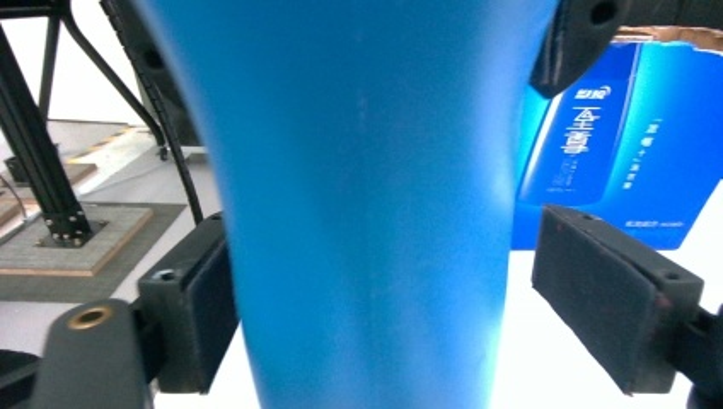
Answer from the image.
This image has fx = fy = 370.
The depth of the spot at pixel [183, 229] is 1.5 meters.
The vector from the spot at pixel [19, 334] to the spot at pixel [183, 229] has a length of 0.6 meters.
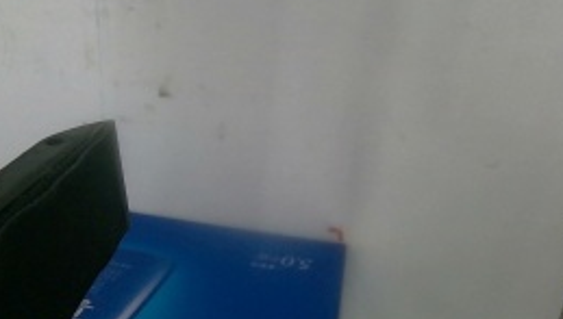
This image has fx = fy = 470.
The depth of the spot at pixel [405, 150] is 0.3 meters.
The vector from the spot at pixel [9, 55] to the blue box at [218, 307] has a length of 0.2 meters.
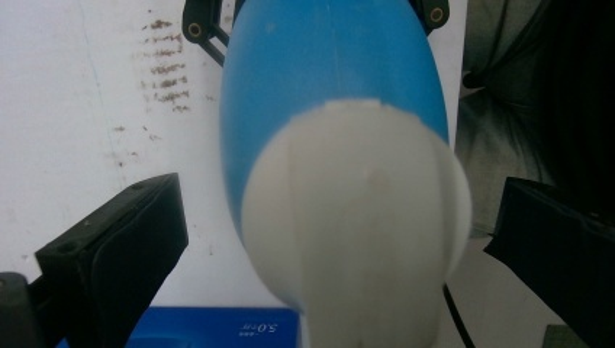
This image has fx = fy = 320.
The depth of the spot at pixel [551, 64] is 0.3 meters.
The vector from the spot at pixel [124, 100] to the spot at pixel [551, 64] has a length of 0.4 meters.
